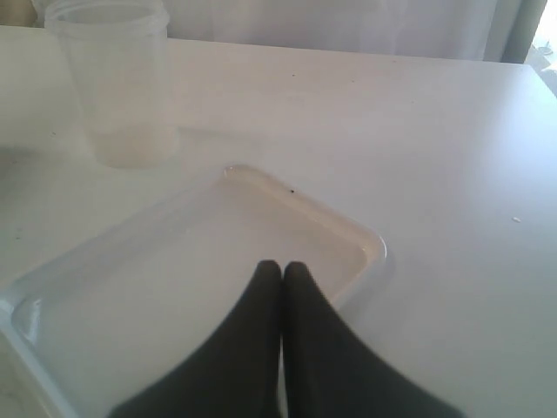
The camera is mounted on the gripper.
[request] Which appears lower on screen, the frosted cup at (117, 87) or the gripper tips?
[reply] The gripper tips are lower in the 2D image.
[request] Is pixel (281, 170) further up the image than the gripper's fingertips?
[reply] Yes.
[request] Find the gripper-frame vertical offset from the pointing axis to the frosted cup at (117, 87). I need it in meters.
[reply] Shift 0.033 meters up.
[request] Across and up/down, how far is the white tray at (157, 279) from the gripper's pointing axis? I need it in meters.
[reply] Move the gripper 0.081 meters left and 0.085 meters down.
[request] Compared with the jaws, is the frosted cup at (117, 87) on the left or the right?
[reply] From what I can see, left.
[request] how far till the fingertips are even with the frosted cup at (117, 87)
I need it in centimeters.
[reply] Around 23.6 centimeters to go.
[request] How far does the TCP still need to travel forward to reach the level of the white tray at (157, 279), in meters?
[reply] 0.154 meters ahead.
